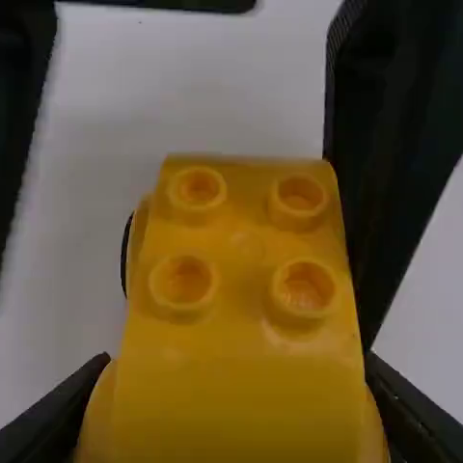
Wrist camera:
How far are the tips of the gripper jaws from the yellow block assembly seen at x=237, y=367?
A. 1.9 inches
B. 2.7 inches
A.
